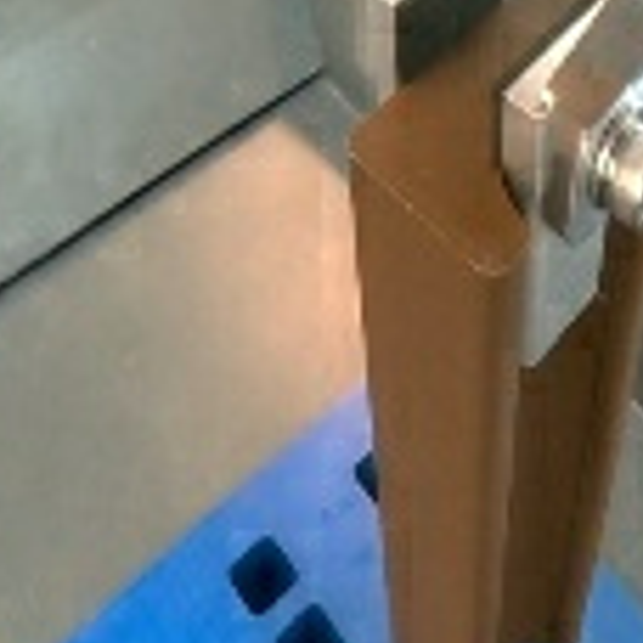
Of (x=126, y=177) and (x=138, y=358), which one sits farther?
(x=126, y=177)

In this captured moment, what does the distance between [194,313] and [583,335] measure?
380 millimetres

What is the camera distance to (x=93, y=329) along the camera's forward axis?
511 mm

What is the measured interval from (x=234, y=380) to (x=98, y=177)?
0.442 ft

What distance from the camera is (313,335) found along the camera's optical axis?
1.643 ft

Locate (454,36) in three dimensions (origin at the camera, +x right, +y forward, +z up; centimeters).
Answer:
(2.0, 13.1, 3.1)

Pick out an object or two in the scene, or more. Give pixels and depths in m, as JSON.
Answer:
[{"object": "light-brown post", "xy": [487, 425], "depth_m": 0.129}]

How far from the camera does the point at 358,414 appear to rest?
16.17 inches

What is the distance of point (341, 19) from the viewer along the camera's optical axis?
1.903 feet

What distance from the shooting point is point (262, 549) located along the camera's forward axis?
38.3cm

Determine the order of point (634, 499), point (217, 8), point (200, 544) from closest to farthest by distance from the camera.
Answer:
point (200, 544) < point (634, 499) < point (217, 8)

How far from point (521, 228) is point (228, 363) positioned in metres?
0.389

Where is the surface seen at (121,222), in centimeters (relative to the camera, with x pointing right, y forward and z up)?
(-11.7, 55.2, 4.3)

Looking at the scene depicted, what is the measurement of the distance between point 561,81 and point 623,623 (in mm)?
280

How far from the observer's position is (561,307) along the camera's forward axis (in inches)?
4.93

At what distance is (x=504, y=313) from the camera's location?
4.58 inches

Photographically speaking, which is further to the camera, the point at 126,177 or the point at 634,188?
the point at 126,177

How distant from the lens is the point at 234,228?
545mm
